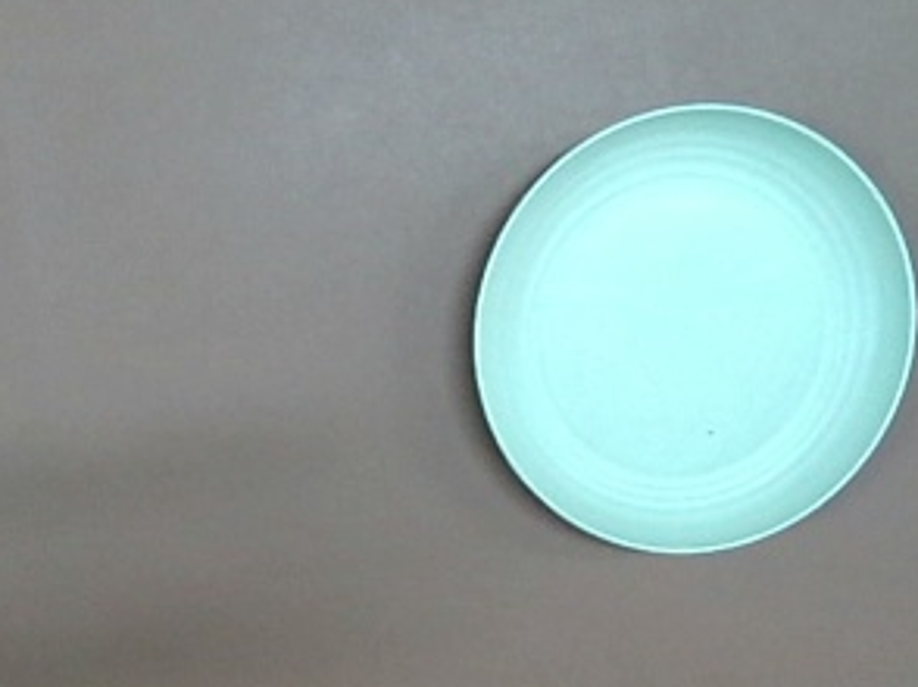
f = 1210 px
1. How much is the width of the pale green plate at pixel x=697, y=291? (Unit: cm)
Approx. 22.1cm
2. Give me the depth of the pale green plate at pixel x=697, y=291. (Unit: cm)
Approx. 61.8cm
